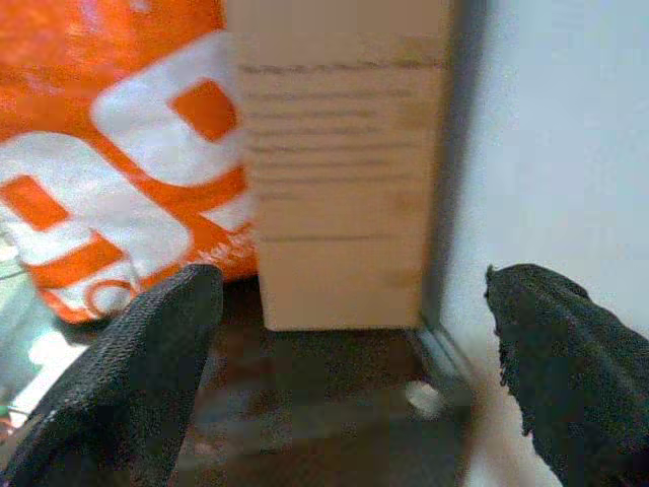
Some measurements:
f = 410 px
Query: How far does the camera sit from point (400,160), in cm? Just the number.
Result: 38.6
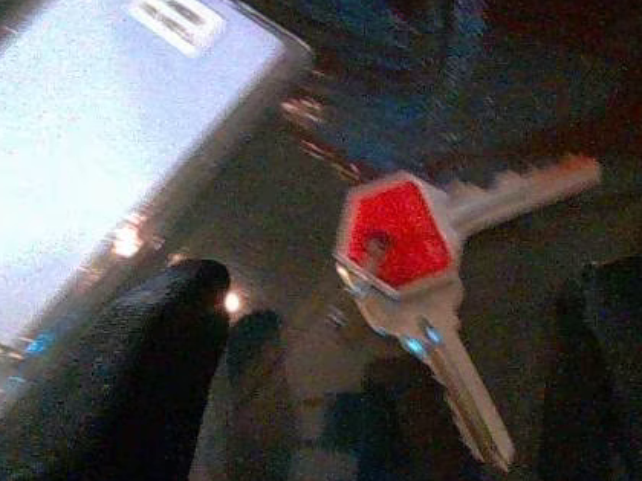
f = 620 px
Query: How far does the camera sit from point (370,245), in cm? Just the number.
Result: 11.1
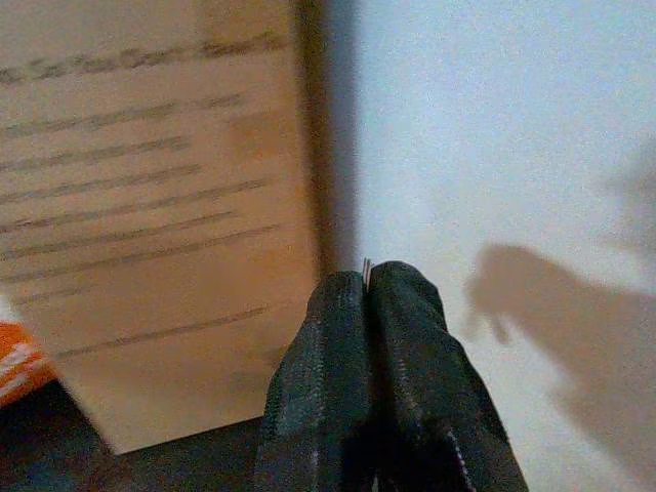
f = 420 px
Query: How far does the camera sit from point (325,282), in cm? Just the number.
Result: 8.6
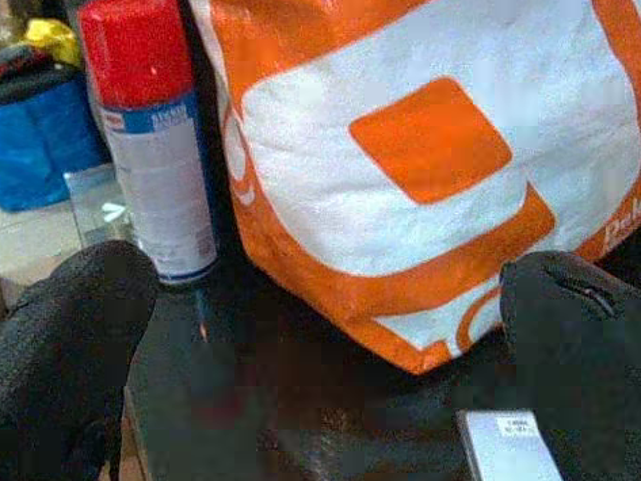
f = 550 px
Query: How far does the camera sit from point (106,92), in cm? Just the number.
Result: 32.7
